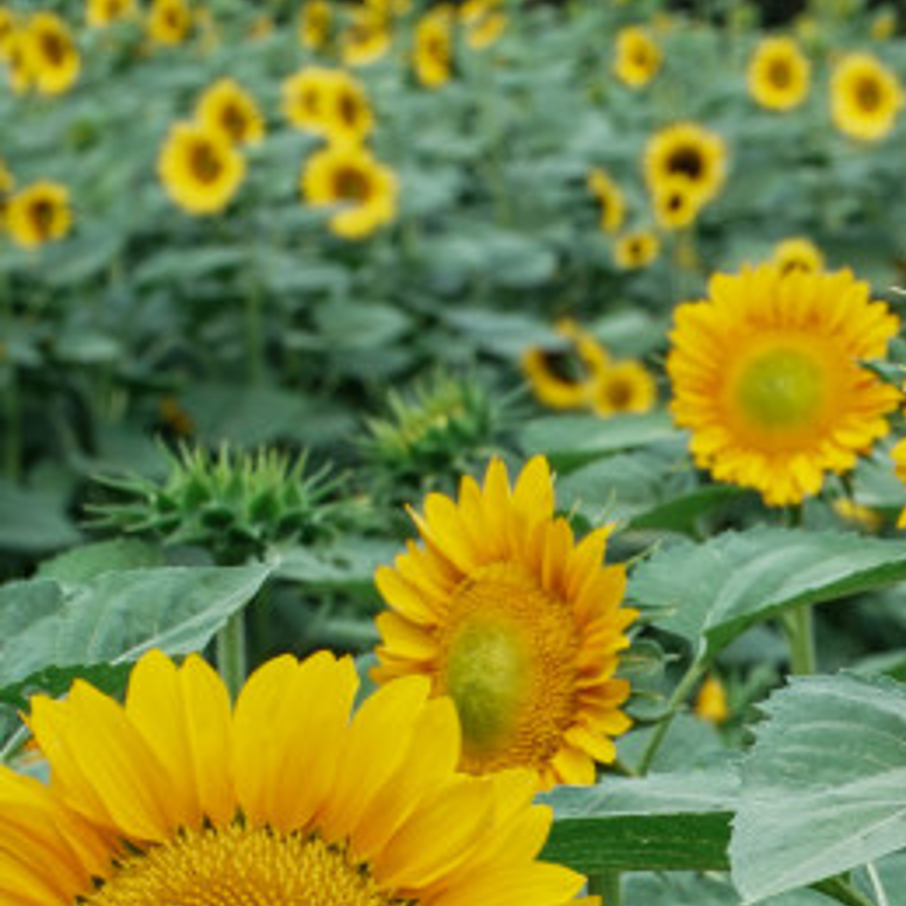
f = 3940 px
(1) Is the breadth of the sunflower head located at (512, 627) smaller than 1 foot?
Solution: yes
